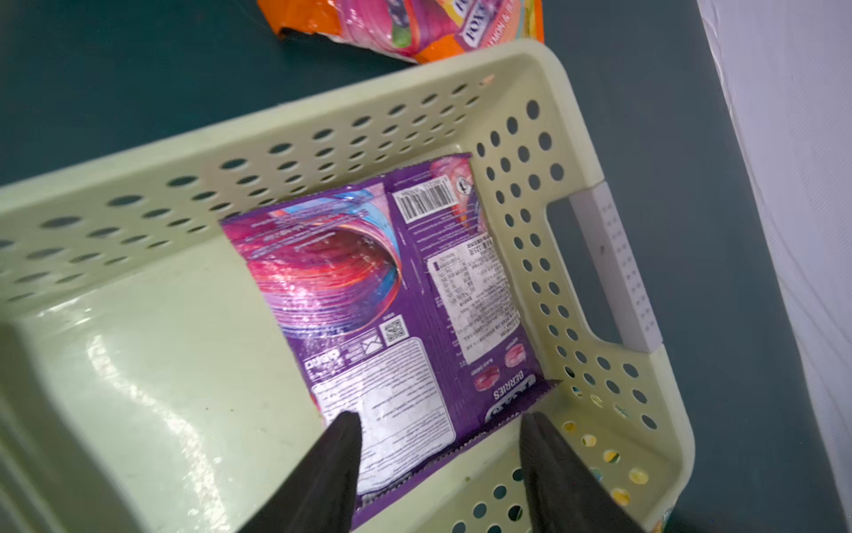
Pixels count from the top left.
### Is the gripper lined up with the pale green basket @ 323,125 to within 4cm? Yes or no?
No

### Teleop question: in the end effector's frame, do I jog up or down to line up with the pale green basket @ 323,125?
Up

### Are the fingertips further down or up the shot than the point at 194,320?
Down

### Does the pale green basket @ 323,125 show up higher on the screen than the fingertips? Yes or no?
Yes

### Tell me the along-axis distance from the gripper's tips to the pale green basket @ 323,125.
0.049m

